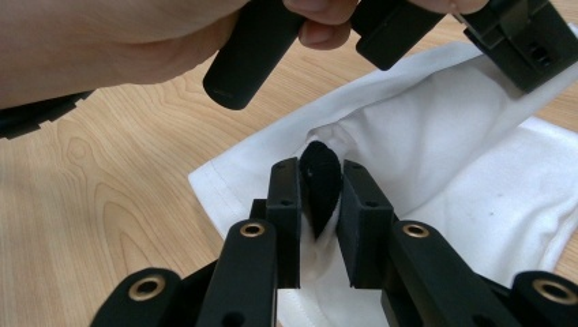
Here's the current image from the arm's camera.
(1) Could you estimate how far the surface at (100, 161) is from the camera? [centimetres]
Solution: about 26.8 cm
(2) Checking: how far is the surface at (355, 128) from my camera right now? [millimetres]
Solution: about 122 mm
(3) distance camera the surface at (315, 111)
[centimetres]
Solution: about 23.4 cm
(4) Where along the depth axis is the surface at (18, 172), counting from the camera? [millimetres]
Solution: about 287 mm
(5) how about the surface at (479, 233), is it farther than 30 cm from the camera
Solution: no
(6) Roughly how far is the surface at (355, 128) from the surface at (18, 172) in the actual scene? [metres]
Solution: about 0.336 m
